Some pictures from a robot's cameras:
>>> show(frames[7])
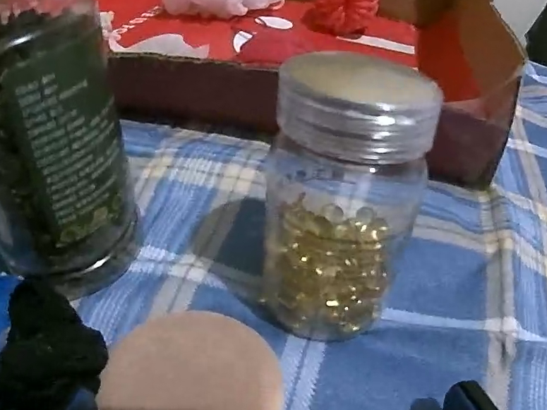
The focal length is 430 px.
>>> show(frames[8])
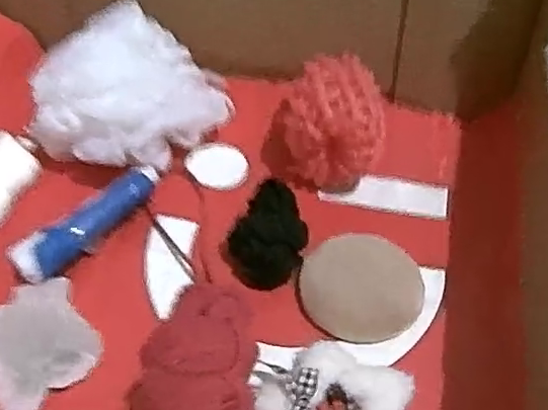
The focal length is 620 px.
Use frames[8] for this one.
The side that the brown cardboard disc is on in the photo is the right.
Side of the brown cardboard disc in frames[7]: left.
